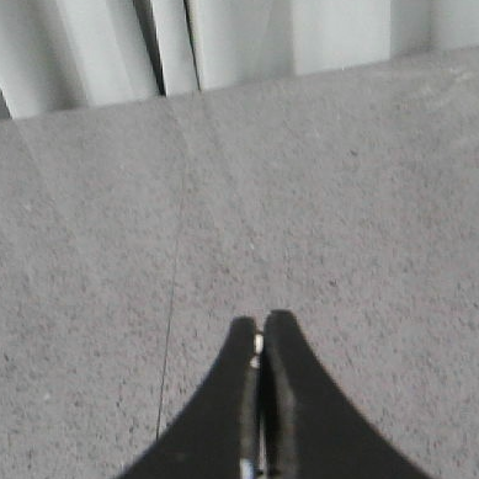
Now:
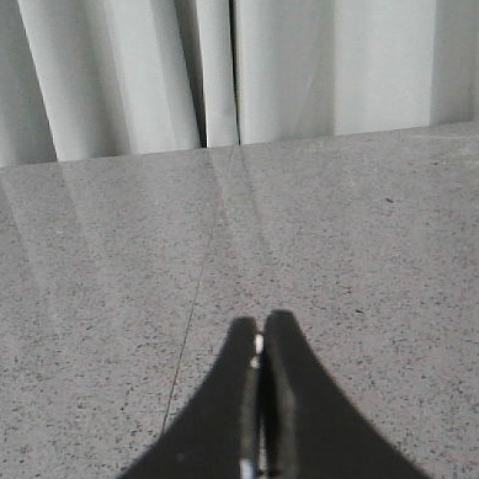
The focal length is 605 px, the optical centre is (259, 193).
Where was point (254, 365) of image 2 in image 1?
on the gripper
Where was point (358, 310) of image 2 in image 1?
[332, 282]
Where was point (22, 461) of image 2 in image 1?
[30, 466]
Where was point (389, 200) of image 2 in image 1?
[354, 153]
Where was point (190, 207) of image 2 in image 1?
[157, 170]
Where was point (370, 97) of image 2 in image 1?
[329, 33]
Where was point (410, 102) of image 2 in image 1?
[370, 37]
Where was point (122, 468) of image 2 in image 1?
[125, 466]
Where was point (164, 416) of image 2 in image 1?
[158, 409]
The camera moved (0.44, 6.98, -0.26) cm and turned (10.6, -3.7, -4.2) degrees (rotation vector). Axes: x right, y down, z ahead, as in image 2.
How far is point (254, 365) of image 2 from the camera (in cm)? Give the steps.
Match in image 1: it moves with the camera, so can't triangulate
Depth ~ 9.2 cm
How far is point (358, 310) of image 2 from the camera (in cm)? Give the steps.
Match in image 1: (332, 282)
Lens distortion: small
Without the rotation = (332, 282) rotated by (-10.6, 3.7, 4.2) degrees = (365, 409)
Shift in y = 409 - 310 = 99 px
Pixels from centre = 409 - 193 = 216 px
Depth = (focal length * move down - pixels from centre * move ahead) / shift = (605 * 6.98 - 216 * (-0.26)) / 99 = (4222.9 - (-56.16)) / 99 = 4279.06 / 99 = 43.2 cm
